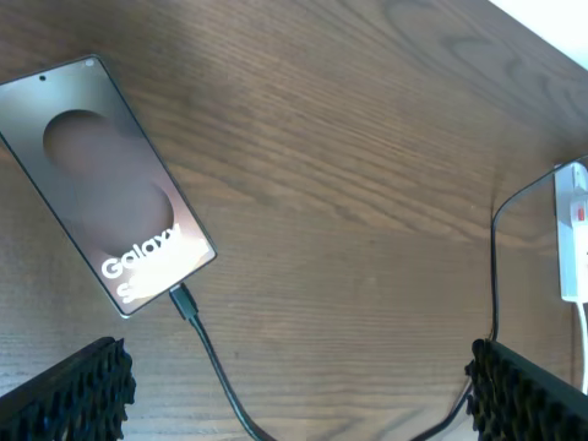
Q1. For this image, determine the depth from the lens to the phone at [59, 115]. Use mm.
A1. 251

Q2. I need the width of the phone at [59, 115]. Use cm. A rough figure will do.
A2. 8

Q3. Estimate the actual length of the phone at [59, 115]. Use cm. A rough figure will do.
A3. 16

